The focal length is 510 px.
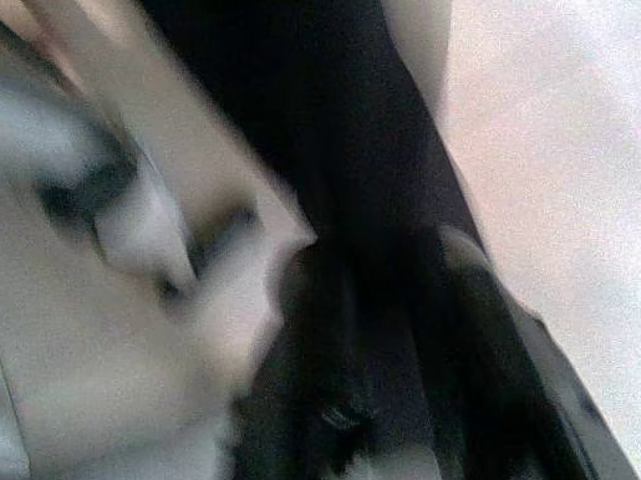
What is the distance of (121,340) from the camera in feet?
2.494

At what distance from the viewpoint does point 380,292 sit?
88 mm

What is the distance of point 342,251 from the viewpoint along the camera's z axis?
89 mm

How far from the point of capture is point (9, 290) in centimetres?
88.8

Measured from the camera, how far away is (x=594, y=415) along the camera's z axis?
62 millimetres

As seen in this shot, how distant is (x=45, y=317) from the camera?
2.872ft

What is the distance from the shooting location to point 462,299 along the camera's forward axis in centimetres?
7.3
